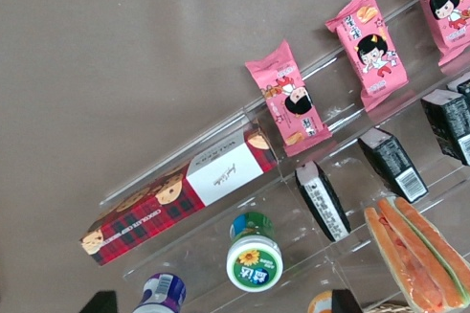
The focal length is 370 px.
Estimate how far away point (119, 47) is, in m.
0.463
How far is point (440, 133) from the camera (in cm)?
37.8
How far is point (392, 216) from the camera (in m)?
0.343
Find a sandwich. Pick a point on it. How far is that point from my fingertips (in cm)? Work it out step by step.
Where the fingertips would meet: at (228, 293), depth ≈ 15.5 cm
Sandwich: at (427, 257), depth ≈ 30.4 cm
Forward = object depth − fingertip depth = 30.4 − 15.5 = 14.9 cm
Right of the fingertips ≈ 15.6 cm
Down from the fingertips ≈ 2.1 cm
Straight-line distance = √(forward² + right² + down²) = √(14.9² + 15.6² + 2.1²) = 21.7 cm
